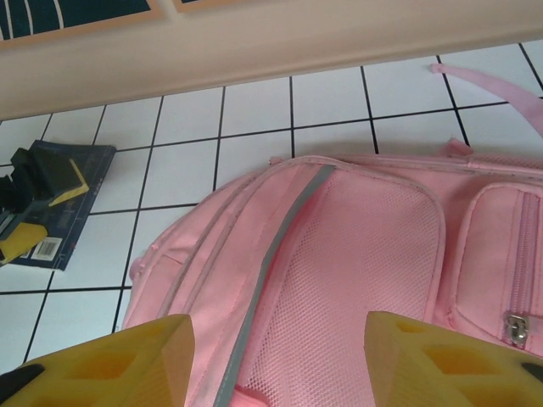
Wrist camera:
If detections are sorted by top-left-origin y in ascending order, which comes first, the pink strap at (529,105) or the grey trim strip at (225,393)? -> the pink strap
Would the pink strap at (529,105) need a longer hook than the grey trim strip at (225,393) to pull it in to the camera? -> yes
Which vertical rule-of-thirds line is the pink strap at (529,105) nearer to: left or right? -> right
